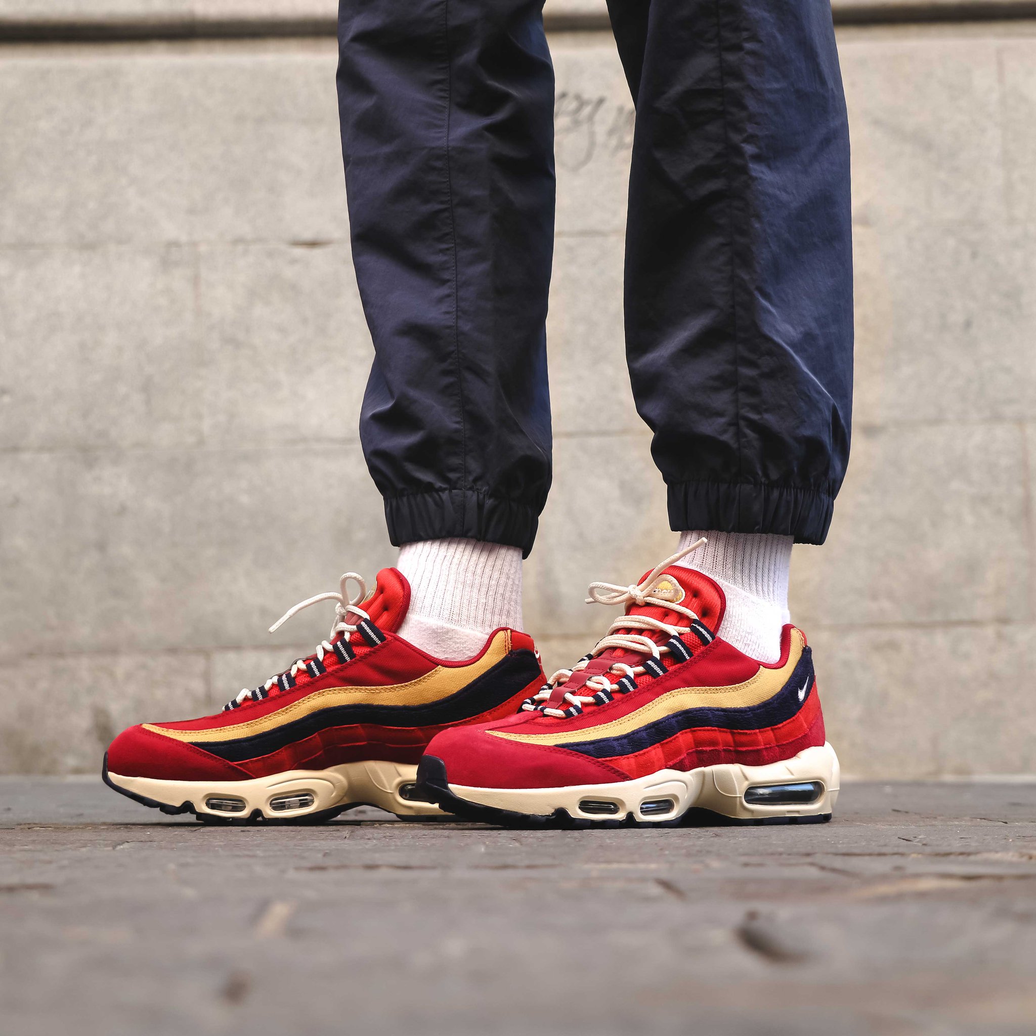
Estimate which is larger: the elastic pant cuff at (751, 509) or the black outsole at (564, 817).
The black outsole.
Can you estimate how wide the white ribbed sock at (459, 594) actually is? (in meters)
About 0.08 m.
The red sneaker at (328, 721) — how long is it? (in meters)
About 0.31 m.
